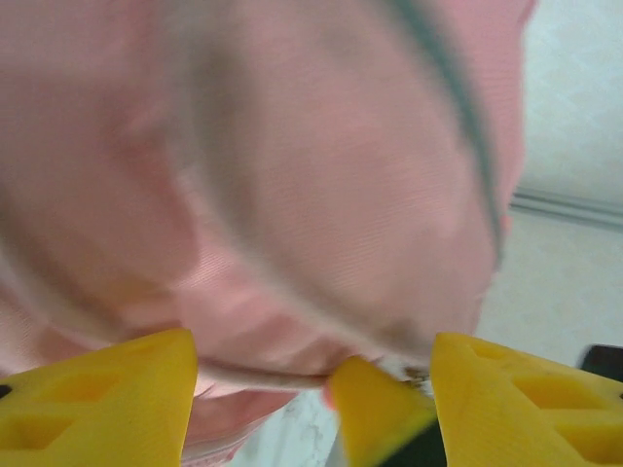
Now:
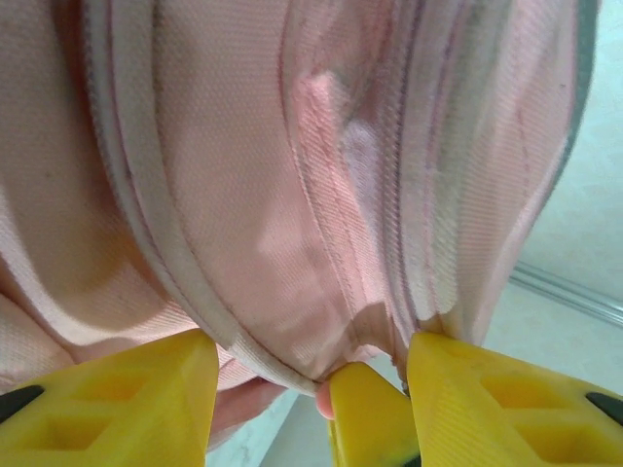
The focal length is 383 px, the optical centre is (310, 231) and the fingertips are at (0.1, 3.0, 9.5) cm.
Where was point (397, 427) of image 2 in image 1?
[396, 418]
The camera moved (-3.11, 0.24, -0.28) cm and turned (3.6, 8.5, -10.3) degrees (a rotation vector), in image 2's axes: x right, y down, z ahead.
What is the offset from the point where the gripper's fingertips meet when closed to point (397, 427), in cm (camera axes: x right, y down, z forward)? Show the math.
Same point in image 1: (396, 418)
Lens distortion: small
Without the rotation = (396, 418) rotated by (-3.6, -8.5, 10.3) degrees = (303, 453)
Disparity in x = 303 - 397 = -94 px
Pixels from centre = 303 - 310 = -7 px
Depth = (focal length * move right - pixels from centre * move ahead) / disparity = (383 * (-3.11) - (-7) * (-0.28)) / (-94) = (-1191.13 - 1.96) / (-94) = -1193.09 / (-94) = 12.7 cm
Right of the camera = (x - centre x) * depth / focal length = (397 - 310) * 12.7 / 383 = 2.9 cm
Down from the camera = (y - centre y) * depth / focal length = (427 - 231) * 12.7 / 383 = 6.5 cm
From the fingertips = (right, down, depth) - fingertips = (2.9, 6.5, 12.7) - (0.1, 3.0, 9.5) = (2.8, 3.5, 3.2) cm
If I closed now, would that point be between the fingertips? no
